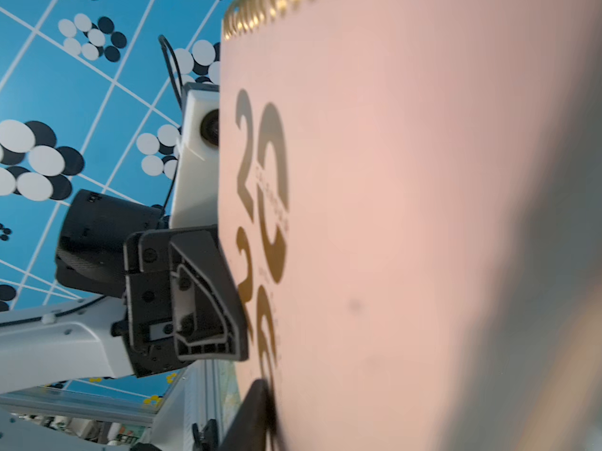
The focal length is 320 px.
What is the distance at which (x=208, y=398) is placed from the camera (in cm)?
60.6

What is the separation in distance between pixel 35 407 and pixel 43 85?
60.5 cm

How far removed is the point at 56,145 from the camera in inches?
20.50

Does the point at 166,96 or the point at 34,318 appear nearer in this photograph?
the point at 34,318

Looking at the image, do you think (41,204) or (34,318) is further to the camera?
(41,204)

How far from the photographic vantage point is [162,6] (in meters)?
0.482

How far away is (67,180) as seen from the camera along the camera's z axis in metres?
0.549

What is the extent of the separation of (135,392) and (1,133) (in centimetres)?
58.8

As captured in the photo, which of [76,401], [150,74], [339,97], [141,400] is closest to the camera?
[339,97]

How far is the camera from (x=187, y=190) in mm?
194

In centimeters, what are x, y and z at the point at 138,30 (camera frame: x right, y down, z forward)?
(-25.3, -28.6, 48.6)

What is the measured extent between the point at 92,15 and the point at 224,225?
0.505 meters

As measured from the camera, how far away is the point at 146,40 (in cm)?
49.4

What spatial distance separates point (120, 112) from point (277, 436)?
57.6 centimetres

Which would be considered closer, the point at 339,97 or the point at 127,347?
the point at 339,97

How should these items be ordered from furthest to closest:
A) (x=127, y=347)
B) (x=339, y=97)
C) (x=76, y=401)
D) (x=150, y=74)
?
(x=76, y=401)
(x=150, y=74)
(x=127, y=347)
(x=339, y=97)

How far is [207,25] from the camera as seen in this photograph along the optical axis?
20.11 inches

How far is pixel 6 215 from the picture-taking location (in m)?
0.548

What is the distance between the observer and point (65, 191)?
0.556 m

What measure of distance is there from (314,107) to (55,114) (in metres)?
0.618

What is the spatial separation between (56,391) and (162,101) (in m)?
0.647

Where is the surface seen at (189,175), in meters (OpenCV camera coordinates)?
(-0.067, -0.029, 0.190)

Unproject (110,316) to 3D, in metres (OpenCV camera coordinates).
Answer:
(-0.161, 0.071, 0.271)
